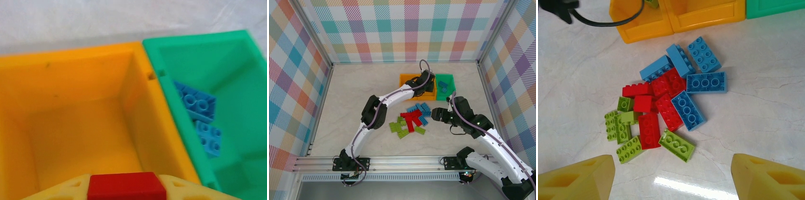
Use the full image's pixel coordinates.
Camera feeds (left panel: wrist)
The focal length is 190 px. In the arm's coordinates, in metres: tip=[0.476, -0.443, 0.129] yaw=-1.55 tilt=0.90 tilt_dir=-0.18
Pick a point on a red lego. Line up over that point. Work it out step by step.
Red lego: at (126, 196)
Where the gripper would land: (127, 185)
Error right in the image ≈ -0.005 m
Error up in the image ≈ -0.005 m
Image right, in the arm's axes = (cos(yaw), sin(yaw)) = (cos(-1.55), sin(-1.55)) = (0.021, -1.000)
Image up, in the arm's axes = (-sin(yaw), cos(yaw)) = (1.000, 0.021)
Move = error right * image right + error up * image up = -0.005 * (0.021, -1.000) + (-0.005) * (1.000, 0.021) = (-0.005, 0.005) m
New position = tip + move = (0.476, -0.443) + (-0.005, 0.005) = (0.471, -0.438) m
Length of the move = sqrt((-0.005)^2 + 0.005^2) = 0.007 m
Lined up before the move (within 0.02 m)? 0.007 < 0.02, so yes
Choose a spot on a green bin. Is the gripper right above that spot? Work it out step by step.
Green bin: at (242, 85)
Where the gripper would land: (127, 185)
Error right in the image ≈ 0.140 m
Error up in the image ≈ 0.104 m
Image right, in the arm's axes = (cos(yaw), sin(yaw)) = (cos(-1.55), sin(-1.55)) = (0.021, -1.000)
Image up, in the arm's axes = (-sin(yaw), cos(yaw)) = (1.000, 0.021)
Move = error right * image right + error up * image up = 0.140 * (0.021, -1.000) + 0.104 * (1.000, 0.021) = (0.107, -0.138) m
New position = tip + move = (0.476, -0.443) + (0.107, -0.138) = (0.583, -0.581) m
Length of the move = sqrt(0.107^2 + (-0.138)^2) = 0.175 m
Lined up (within 0.02 m)? 0.175 >= 0.02, so no
